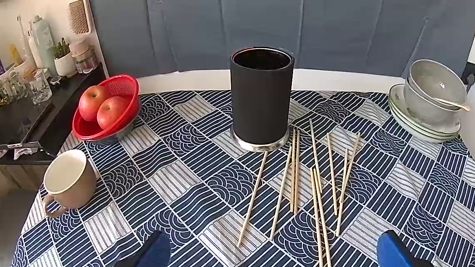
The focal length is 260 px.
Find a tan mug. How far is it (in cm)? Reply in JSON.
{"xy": [67, 177], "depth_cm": 35.5}
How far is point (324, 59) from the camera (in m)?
0.68
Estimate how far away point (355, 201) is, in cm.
41.2
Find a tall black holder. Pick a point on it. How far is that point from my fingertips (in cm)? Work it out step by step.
Where the fingertips would meet: pixel (271, 227), depth ≈ 13.1 cm
Tall black holder: pixel (262, 100), depth ≈ 41.1 cm
Forward = object depth − fingertip depth = 41.1 − 13.1 = 28.0 cm
Right of the fingertips ≈ -1.6 cm
Down from the fingertips ≈ -13.3 cm
Distance = √(forward² + right² + down²) = √(28.0² + (-1.6)² + (-13.3)²) = 31.0 cm
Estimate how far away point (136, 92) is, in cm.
46.0
